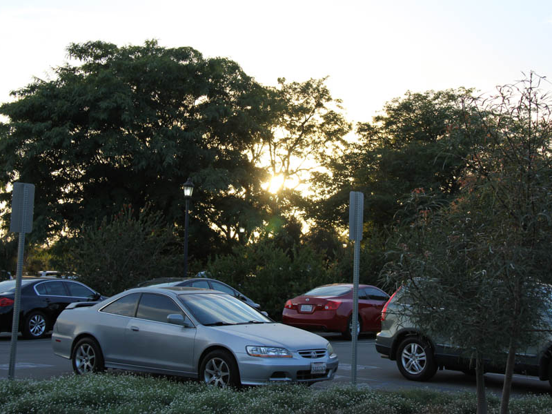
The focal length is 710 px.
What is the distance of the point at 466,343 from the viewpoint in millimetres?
6822

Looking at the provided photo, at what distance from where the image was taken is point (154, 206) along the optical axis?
36.6 m

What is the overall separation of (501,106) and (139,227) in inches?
746

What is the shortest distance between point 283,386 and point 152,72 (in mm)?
28173

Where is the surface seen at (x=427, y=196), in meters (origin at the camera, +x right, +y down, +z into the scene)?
(1.59, -0.11, 7.53)

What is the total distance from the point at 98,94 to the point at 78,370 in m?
23.4

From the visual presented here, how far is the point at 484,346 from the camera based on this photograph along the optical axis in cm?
677

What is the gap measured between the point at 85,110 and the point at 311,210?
731 inches

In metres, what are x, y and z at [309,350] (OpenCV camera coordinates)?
(0.48, 2.04, 10.15)

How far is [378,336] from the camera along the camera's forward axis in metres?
12.9

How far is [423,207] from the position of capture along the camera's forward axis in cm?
742

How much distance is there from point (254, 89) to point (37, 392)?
3194 centimetres

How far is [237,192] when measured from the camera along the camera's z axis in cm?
3773

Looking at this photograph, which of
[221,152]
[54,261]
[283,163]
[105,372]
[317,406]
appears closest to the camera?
[317,406]

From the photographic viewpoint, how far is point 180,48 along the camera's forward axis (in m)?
36.4

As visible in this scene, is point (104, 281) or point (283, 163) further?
point (283, 163)

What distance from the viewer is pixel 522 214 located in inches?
263

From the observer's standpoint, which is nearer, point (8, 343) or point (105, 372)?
point (105, 372)

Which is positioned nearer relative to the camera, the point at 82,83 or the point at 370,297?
the point at 370,297

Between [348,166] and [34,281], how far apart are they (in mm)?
31113

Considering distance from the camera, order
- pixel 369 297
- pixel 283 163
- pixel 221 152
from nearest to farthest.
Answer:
pixel 369 297 < pixel 221 152 < pixel 283 163

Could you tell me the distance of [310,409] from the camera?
7.74m

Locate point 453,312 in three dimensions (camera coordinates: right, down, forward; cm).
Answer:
(168, 100, 678)
